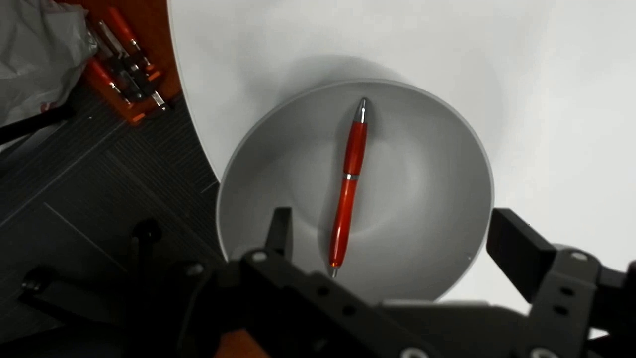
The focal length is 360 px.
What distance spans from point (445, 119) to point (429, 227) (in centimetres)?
9.1

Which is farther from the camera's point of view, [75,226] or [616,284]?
[75,226]

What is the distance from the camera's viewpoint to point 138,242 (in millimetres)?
1012

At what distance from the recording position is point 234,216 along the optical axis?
8.82 inches

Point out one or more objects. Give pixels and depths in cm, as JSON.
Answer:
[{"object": "pen", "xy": [348, 191], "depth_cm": 26.0}, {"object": "bowl", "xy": [432, 223], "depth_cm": 27.3}]

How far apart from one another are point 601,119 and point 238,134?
284mm

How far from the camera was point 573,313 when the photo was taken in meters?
0.082

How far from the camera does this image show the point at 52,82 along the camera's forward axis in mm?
812

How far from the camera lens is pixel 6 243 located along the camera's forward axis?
3.568 ft

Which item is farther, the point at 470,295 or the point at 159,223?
the point at 159,223

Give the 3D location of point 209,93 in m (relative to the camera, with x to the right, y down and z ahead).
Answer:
(-0.075, -0.059, 0.248)

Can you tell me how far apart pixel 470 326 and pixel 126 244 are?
1.218m

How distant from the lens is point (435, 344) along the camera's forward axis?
0.081 metres

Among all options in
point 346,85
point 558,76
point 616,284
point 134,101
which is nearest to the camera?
point 616,284

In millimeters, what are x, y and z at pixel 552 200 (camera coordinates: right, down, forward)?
(200, 17, 315)

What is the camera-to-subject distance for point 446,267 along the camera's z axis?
0.838 feet

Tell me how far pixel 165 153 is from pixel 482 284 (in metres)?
0.920

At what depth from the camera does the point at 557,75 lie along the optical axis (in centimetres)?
27.5
